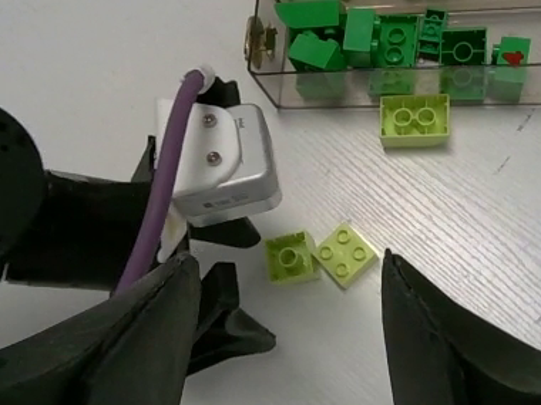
Would pulling the lime brick at pixel [346, 256] toward the dark green lego at pixel [434, 19] mean dragging it to the right in the image? yes
Scanning the photo from top to bottom, which of the dark green lego at pixel [434, 19] or the lime brick at pixel [346, 256] would you reach first? the dark green lego
